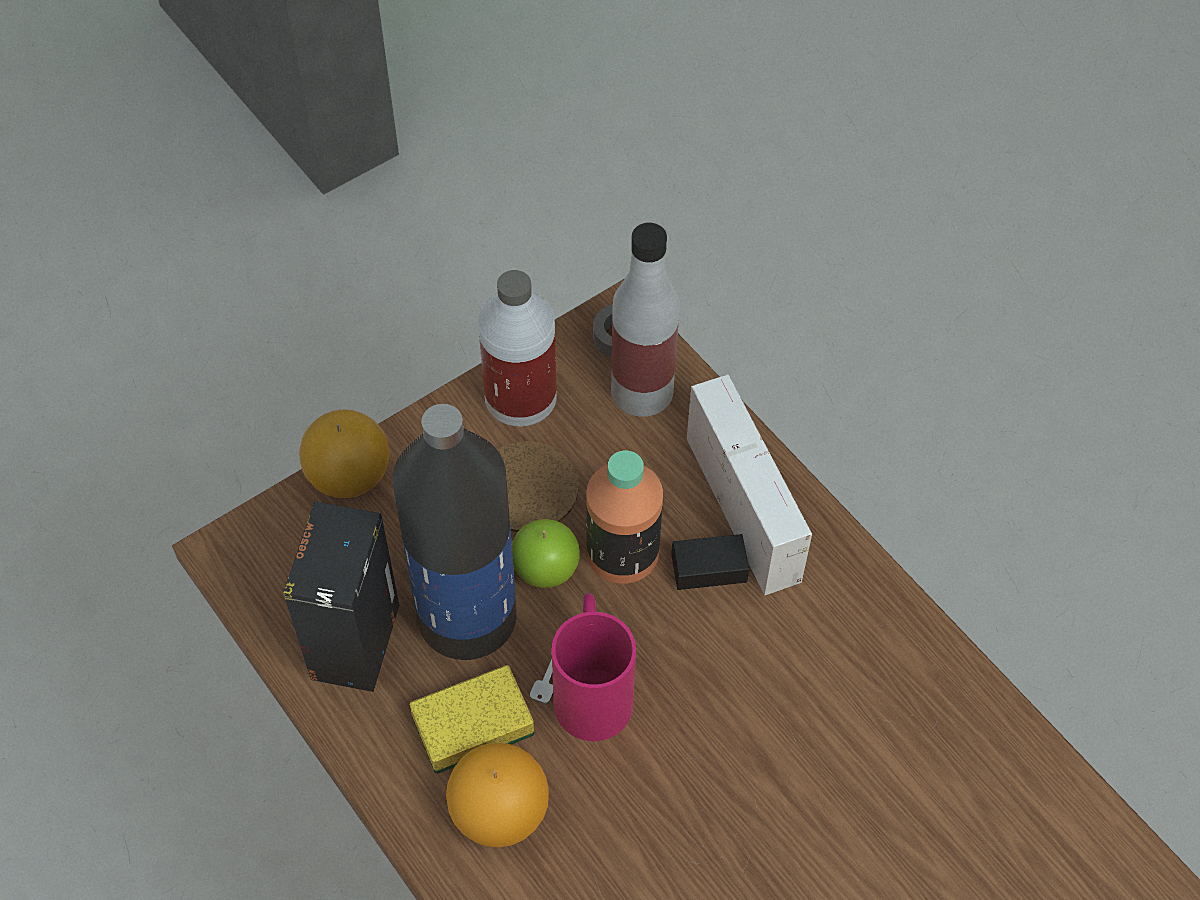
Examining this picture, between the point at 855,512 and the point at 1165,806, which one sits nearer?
the point at 1165,806

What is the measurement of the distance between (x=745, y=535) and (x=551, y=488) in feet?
0.617

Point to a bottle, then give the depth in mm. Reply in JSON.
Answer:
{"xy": [518, 352], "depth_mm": 1539}

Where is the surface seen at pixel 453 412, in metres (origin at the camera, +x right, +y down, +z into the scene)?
(-0.108, -0.028, 1.273)

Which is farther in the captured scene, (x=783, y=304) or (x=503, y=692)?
(x=783, y=304)

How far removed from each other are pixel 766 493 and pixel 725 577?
0.300 ft

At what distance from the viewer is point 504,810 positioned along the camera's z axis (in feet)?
4.466

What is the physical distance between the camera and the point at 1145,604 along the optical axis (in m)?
2.401

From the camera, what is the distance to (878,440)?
2.546 metres

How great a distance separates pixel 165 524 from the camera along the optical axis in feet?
8.077

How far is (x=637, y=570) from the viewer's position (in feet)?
5.032

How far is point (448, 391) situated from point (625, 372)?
7.17 inches

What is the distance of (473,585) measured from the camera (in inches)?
55.01

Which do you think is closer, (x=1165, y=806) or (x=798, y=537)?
(x=798, y=537)

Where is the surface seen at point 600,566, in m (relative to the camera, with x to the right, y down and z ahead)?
(0.000, 0.104, 1.537)

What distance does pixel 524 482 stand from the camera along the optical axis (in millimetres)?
1601

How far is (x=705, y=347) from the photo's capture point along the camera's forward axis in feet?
8.645

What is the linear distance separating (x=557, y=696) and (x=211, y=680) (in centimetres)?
102.8
